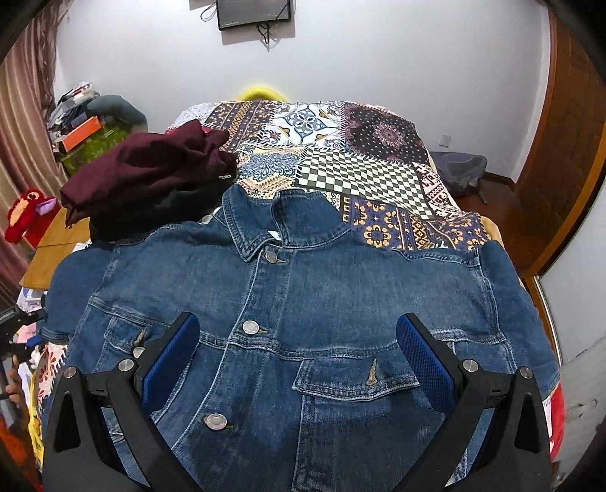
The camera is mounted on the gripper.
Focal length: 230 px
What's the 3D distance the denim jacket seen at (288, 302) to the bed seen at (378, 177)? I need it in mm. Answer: 348mm
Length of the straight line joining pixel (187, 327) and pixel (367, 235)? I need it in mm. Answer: 299mm
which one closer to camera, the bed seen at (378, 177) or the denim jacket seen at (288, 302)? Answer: The denim jacket
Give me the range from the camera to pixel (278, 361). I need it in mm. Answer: 191mm
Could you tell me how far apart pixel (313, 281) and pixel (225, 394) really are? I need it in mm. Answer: 159mm
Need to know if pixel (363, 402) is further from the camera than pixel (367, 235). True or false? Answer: False
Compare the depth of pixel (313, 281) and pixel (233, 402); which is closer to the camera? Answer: Pixel (233, 402)
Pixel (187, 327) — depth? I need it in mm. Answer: 91mm
